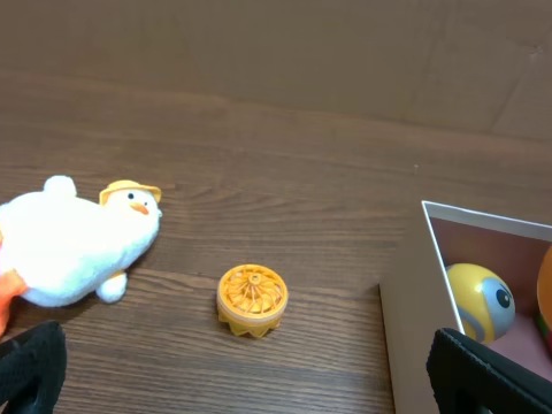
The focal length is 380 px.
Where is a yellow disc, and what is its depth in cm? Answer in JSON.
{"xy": [252, 288], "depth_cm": 27.5}
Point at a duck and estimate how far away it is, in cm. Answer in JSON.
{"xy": [60, 243], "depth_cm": 23.6}
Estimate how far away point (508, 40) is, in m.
0.517
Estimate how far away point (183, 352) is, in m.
0.254
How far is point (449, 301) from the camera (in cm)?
19.9
